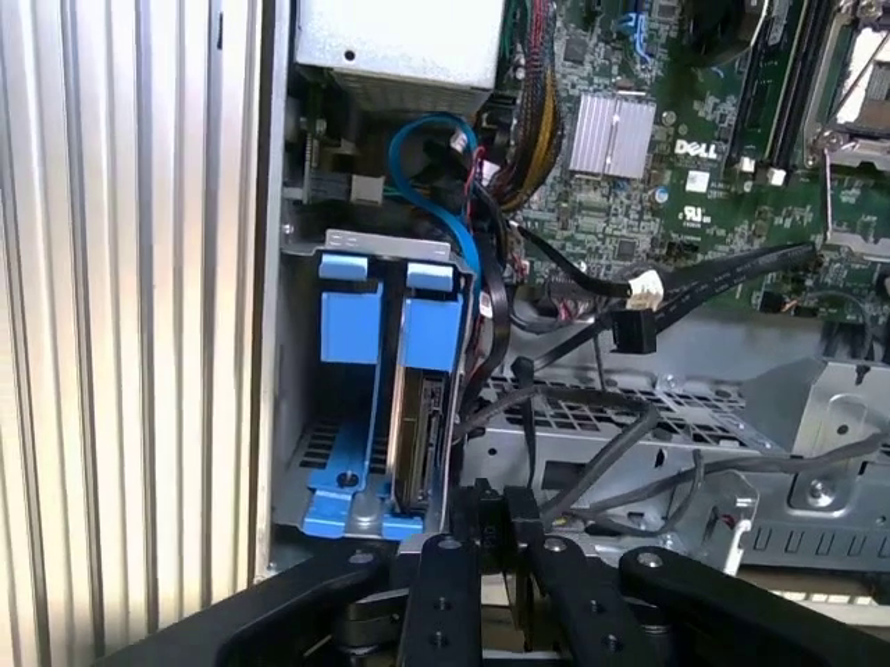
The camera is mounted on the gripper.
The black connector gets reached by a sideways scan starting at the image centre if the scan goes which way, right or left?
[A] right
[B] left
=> A
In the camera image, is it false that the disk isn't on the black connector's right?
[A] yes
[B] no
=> B
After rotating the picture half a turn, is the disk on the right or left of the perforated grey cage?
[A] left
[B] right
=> B
